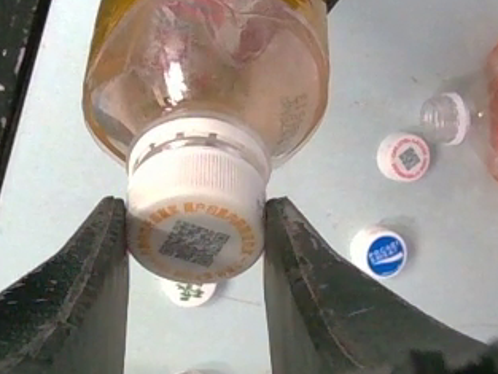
1. Camera directions only: what left/right, up/down and forward/back move takes the white cap near column 196, row 158 to the printed code near column 191, row 245? No need to be exact.
Left 1 millimeter, down 17 millimeters and back 0 millimeters.
2. Does the white cap near column 196, row 158 exceed the width that fits between gripper fingers opened to 50 millimeters? (yes/no)
No.
